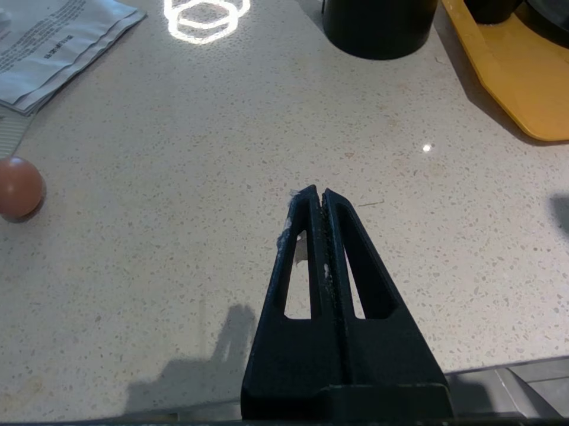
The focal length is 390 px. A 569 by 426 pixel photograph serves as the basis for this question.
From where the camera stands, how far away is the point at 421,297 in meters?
0.307

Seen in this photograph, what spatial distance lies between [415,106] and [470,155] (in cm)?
8.0

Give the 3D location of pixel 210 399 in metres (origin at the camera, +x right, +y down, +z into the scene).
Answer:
(-0.054, 0.136, 0.274)

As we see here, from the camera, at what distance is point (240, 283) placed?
31.8 centimetres

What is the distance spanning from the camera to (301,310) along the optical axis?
0.293 metres

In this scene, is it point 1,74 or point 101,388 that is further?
point 1,74

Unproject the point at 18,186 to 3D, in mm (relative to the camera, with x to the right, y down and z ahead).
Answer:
(-237, -24, 337)

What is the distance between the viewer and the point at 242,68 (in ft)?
1.470

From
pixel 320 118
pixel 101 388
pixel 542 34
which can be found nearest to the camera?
pixel 101 388

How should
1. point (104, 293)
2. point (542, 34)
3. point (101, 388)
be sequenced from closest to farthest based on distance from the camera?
1. point (101, 388)
2. point (104, 293)
3. point (542, 34)

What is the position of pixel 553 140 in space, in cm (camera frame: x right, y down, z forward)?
(26.5, -7.2, 37.3)

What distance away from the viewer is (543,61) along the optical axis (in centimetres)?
44.3

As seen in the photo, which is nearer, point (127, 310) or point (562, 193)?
point (127, 310)

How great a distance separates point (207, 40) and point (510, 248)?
0.409 meters

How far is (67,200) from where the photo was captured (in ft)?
1.196

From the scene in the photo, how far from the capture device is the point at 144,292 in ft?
1.038

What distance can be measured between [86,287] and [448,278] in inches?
11.94

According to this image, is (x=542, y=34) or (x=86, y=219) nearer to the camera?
(x=86, y=219)

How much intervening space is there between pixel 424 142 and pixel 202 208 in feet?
0.757

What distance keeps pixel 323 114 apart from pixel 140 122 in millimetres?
197

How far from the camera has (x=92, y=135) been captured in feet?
1.323

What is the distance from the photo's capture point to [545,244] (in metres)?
0.327

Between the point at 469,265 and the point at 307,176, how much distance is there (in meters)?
0.164
